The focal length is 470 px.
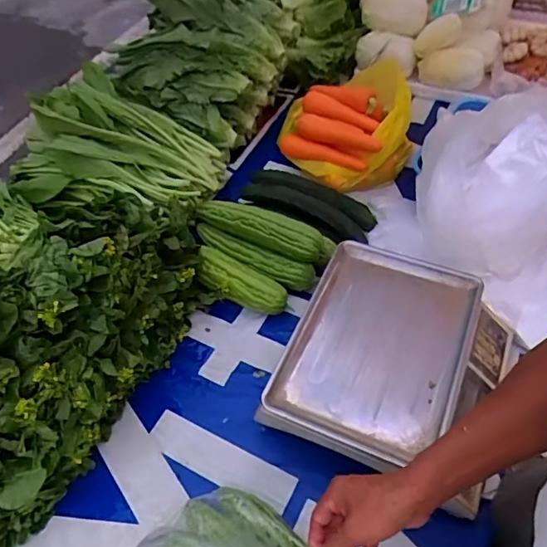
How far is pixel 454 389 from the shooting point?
0.660 metres

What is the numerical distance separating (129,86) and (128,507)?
91.7 centimetres

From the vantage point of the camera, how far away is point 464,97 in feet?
4.088

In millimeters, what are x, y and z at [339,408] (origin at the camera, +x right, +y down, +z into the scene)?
(91, 186, 644)

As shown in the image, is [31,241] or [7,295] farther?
[31,241]

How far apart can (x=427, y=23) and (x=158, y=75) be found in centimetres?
72.1

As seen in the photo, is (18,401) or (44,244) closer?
(18,401)

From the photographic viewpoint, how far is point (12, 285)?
619mm

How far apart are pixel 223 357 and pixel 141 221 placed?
11.11 inches

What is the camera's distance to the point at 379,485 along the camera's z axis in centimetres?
44.5

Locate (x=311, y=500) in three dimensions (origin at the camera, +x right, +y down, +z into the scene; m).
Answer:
(0.055, 0.329, 0.674)

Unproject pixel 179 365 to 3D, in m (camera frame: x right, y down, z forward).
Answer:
(-0.166, 0.164, 0.833)

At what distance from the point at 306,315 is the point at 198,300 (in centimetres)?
25.4

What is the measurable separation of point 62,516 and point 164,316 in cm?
33.7

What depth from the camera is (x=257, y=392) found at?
0.795m

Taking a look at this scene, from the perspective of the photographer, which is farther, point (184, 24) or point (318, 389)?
point (184, 24)

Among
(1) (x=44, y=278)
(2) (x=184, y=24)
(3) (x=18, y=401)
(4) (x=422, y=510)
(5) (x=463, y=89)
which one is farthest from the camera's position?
(5) (x=463, y=89)

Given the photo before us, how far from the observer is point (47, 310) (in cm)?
59.8

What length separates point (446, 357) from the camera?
0.685m

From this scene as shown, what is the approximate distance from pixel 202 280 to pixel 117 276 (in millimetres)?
230

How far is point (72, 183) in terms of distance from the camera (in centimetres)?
97.8

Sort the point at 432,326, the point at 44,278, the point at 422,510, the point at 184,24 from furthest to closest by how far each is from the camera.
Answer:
the point at 184,24 → the point at 432,326 → the point at 44,278 → the point at 422,510

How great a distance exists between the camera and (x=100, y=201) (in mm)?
692
